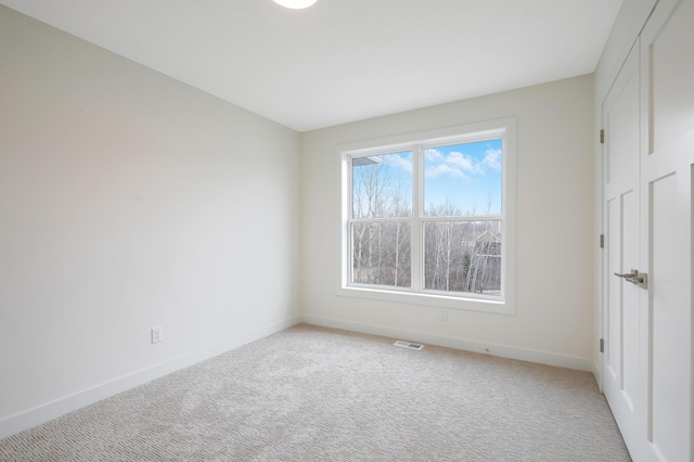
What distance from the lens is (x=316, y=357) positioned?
3104 mm

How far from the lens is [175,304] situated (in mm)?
2836

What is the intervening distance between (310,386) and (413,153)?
260 cm

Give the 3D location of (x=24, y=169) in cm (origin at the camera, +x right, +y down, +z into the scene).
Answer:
(-195, -37, 199)

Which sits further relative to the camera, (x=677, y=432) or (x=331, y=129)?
(x=331, y=129)

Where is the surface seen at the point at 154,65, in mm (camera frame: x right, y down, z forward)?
(-1532, -1317, 2615)

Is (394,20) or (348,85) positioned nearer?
(394,20)

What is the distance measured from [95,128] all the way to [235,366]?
215cm

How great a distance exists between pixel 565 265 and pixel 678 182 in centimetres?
185

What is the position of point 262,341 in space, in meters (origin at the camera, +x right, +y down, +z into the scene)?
(-0.91, 1.19, 3.56)

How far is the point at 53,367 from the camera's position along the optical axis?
6.90ft

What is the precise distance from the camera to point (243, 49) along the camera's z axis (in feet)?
7.77

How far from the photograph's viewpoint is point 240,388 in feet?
8.12

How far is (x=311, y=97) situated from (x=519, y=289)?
8.80 feet

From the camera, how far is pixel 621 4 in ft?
6.15

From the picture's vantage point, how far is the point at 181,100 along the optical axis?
289 cm

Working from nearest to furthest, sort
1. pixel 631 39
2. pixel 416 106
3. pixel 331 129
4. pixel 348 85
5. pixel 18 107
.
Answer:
1. pixel 631 39
2. pixel 18 107
3. pixel 348 85
4. pixel 416 106
5. pixel 331 129

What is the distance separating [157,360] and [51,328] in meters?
0.81

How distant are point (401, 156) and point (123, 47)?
2725 millimetres

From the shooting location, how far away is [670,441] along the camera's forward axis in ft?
4.07

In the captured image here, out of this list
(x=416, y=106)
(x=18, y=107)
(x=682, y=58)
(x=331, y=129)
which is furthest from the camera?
(x=331, y=129)

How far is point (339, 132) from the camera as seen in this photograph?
4.05m
